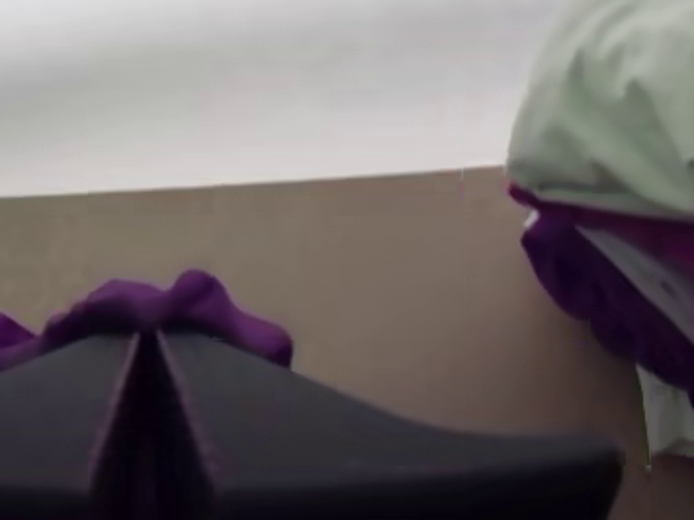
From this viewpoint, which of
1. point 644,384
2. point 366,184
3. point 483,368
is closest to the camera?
point 644,384

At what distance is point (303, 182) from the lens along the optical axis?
564 millimetres

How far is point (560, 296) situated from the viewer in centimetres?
38.9

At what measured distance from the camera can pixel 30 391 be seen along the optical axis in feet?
0.21

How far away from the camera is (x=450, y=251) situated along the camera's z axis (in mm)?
492

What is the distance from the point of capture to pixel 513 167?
33.5cm

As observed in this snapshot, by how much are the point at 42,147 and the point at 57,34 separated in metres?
0.15

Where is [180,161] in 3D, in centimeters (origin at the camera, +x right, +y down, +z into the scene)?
(-16.7, -10.0, 66.0)

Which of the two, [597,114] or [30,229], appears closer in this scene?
[597,114]

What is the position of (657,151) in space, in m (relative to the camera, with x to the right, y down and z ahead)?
(0.137, -0.040, 0.266)

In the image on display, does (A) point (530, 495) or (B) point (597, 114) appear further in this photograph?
(B) point (597, 114)

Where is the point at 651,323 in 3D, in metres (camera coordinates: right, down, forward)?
(0.165, 0.038, 0.332)

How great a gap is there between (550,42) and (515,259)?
0.19m

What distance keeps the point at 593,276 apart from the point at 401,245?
0.560 feet

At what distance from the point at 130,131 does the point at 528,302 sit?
0.42 metres

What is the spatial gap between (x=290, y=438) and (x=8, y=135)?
2.293 feet

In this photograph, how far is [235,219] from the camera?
54.8 centimetres

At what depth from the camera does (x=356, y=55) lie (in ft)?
1.83

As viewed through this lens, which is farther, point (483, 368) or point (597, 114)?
point (483, 368)

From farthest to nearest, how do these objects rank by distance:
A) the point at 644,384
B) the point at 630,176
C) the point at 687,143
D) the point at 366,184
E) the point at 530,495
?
the point at 366,184 → the point at 644,384 → the point at 630,176 → the point at 687,143 → the point at 530,495

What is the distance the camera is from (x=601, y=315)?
37.2 cm

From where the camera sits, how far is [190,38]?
54.7 centimetres

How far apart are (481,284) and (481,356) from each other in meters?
0.06
